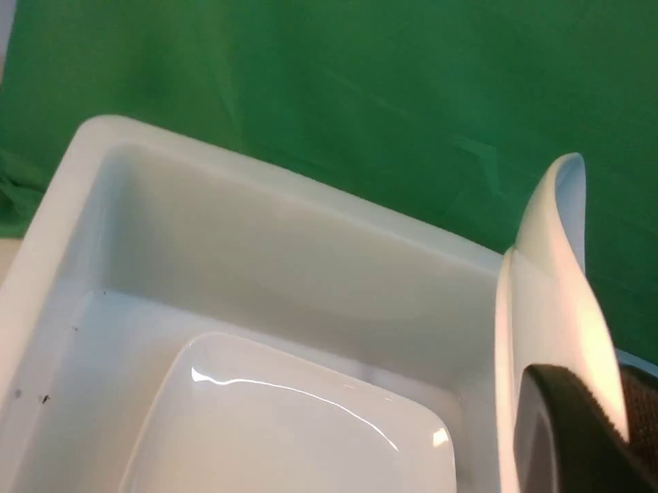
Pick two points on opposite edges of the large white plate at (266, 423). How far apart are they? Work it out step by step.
True span ~ 22.7 cm
Edge pixels: (149, 413), (433, 413)
Span in the image = 433 - 149 = 284 px
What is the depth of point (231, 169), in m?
0.41
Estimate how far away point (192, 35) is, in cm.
37.5
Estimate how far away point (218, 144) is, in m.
0.44
